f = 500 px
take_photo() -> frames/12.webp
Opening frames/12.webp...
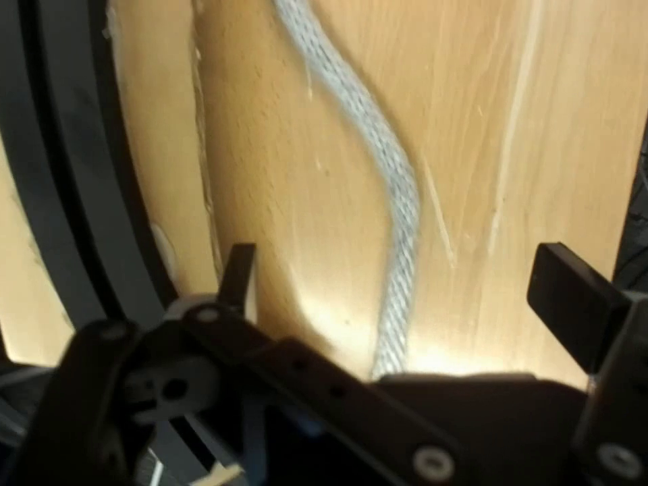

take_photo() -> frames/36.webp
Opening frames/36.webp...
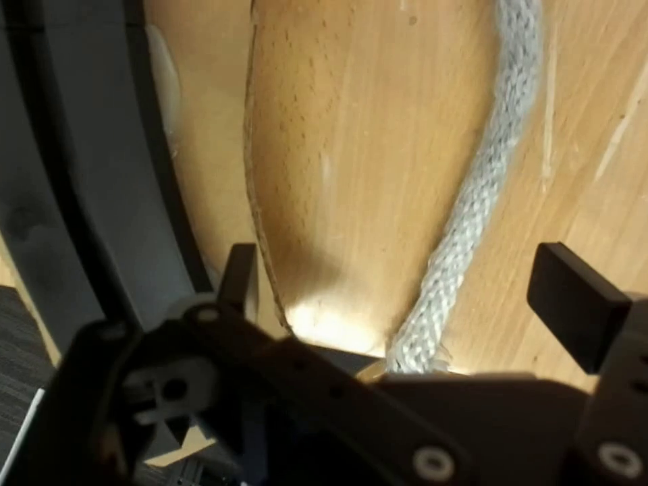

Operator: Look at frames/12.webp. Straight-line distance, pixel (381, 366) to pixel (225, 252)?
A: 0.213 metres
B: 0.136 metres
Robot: B
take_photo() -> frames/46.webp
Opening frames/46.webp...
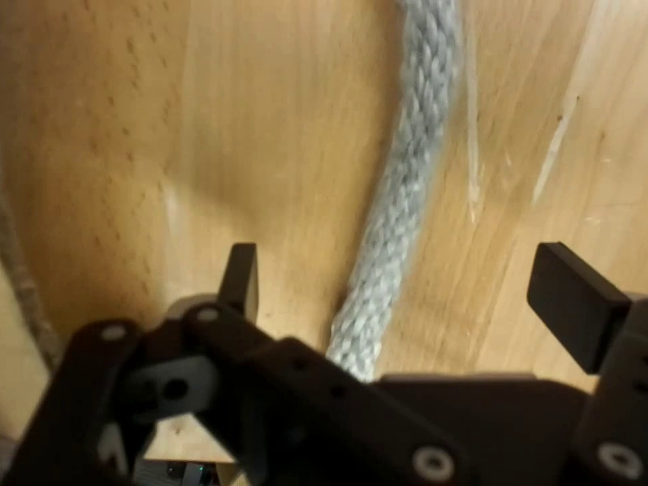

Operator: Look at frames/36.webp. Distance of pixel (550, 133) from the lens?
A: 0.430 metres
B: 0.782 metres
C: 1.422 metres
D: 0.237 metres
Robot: D
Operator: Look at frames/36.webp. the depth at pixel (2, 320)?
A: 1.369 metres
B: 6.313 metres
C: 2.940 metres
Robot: A
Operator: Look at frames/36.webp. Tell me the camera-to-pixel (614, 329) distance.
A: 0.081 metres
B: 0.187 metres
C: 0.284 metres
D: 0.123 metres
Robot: D
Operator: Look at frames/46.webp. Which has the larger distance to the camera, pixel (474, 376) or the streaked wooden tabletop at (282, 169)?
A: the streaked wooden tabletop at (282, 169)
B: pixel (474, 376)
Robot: A
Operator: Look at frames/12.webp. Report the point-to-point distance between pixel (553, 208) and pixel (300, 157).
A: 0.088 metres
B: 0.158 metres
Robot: B
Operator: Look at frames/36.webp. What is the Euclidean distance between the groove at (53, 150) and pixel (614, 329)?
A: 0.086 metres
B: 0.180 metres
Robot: B
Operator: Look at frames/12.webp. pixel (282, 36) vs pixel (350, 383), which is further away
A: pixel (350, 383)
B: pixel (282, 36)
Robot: B
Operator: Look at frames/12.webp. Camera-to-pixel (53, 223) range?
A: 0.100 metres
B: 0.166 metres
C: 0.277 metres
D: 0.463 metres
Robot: C
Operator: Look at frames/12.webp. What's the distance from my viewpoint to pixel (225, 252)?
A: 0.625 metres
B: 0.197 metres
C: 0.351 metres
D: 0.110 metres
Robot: C
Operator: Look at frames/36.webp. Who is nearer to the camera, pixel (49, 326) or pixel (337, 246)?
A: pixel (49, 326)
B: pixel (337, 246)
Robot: A
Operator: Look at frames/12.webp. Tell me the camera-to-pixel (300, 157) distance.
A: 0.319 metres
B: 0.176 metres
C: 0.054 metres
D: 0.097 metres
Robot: A
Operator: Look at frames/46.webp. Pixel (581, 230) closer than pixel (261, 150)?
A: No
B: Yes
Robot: A
